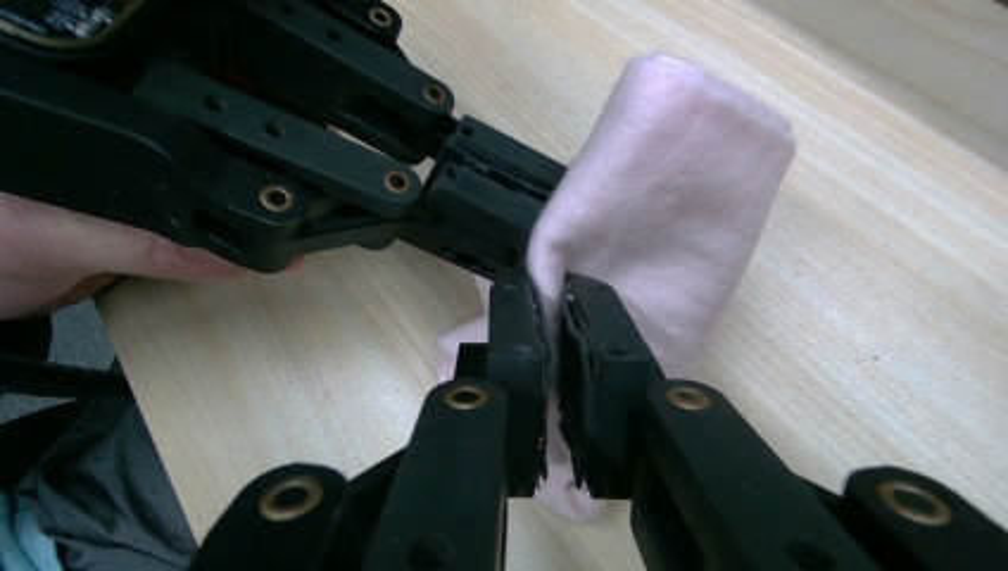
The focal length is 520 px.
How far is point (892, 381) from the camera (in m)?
0.119
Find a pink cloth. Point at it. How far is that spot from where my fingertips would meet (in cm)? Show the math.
Where the fingertips would meet: at (544, 315), depth ≈ 11.2 cm
Pink cloth: at (657, 210), depth ≈ 8.6 cm
Ahead = object depth - fingertip depth = 8.6 - 11.2 = -2.6 cm
Right of the fingertips ≈ 1.7 cm
Down from the fingertips ≈ -1.9 cm
Total distance = √(ahead² + right² + down²) = √((-2.6)² + 1.7² + (-1.9)²) = 3.6 cm
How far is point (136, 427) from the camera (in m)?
0.222
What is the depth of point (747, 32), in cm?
15.8
